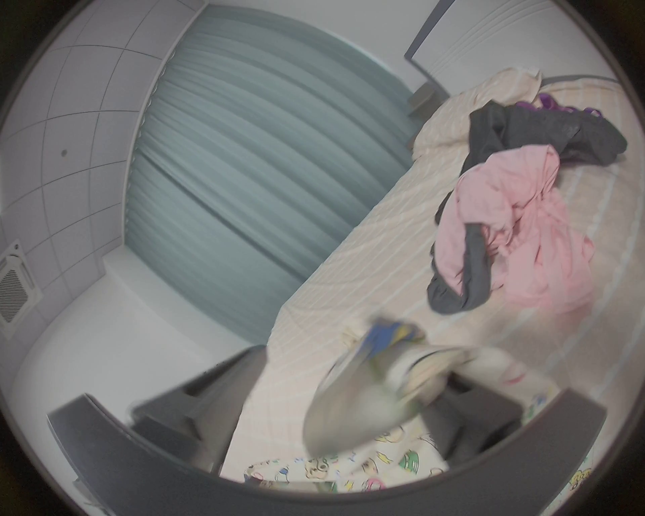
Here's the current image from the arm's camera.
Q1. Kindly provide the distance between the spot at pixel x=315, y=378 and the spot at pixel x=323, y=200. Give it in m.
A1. Around 1.18 meters, point to point.

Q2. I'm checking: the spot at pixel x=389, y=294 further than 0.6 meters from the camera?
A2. No.

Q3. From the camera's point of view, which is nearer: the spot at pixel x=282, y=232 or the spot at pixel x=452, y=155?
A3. Closer: the spot at pixel x=452, y=155

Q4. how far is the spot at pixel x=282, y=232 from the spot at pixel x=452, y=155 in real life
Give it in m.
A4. Roughly 1.30 meters in a straight line.

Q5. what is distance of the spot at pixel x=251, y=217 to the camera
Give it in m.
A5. Approximately 1.44 meters.

